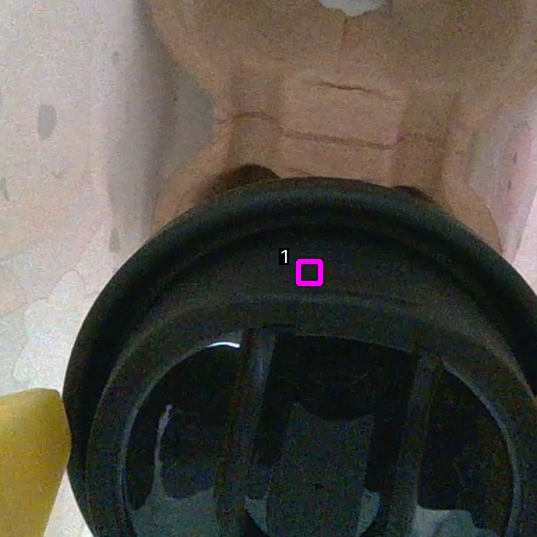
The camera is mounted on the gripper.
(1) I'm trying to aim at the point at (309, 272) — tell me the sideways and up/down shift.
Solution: 0.1 inches to the right, 1.1 inches up.
